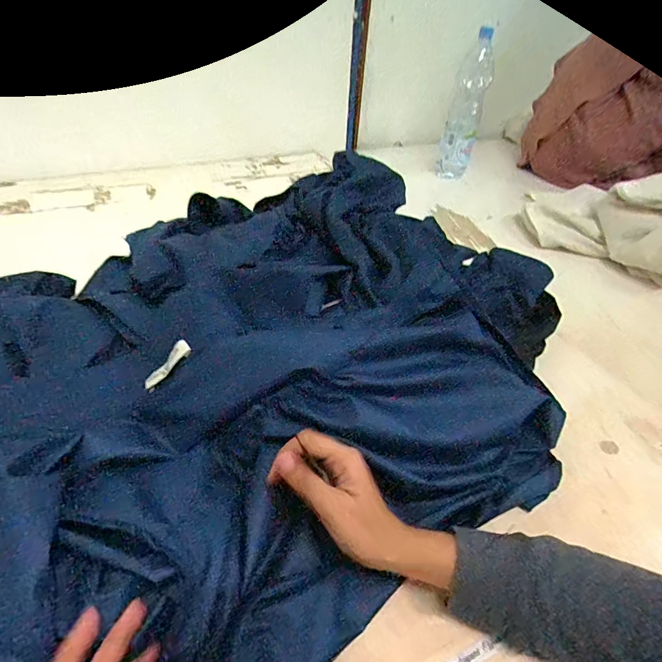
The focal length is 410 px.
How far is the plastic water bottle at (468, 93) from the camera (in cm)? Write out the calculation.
Opposite edges: (490, 26), (447, 179)
Physical size: about 42.7 cm
Size in the image = sqrt((490 - 447)^2 + (179 - 26)^2) = 159 px
Distance = focal length * physical size / size in the image = 410 * 42.7 / 159 = 110.1 cm
